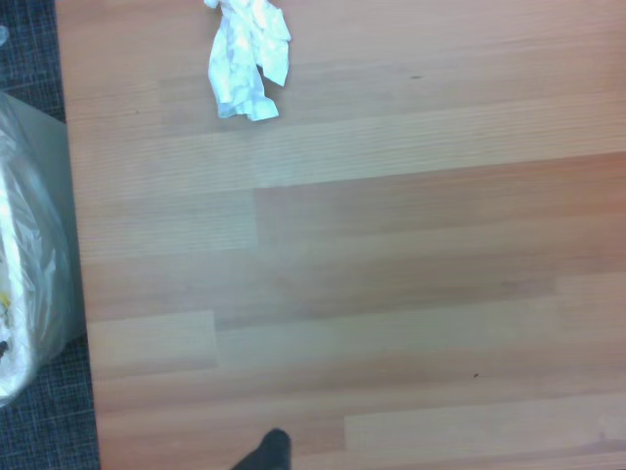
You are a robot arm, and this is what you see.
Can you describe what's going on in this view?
The camera looks down on a wooden surface with a striped, plank-like pattern, and a crumpled white tissue lies near the top. At the left edge, a bin with a clear plastic liner stands over dark blue-grey carpet. A dark shape, probably part of the gripper, pokes in at the bottom.
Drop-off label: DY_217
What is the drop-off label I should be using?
DY_217
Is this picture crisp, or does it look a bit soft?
A bit soft and hazy
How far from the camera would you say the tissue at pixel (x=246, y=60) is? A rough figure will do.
42 centimeters
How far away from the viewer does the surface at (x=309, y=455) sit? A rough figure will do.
43 centimeters
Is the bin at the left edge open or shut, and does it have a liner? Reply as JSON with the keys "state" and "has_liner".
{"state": "open", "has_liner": true}
